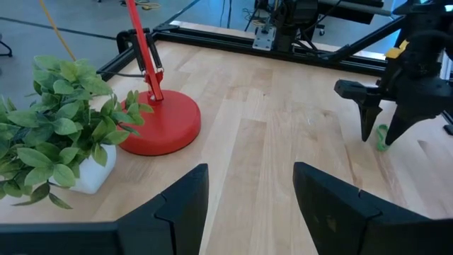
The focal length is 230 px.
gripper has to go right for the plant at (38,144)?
no
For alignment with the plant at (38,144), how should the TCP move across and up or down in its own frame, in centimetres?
17.7 cm to the left, 2.4 cm down
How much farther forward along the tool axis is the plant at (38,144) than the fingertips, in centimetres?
8.6 cm
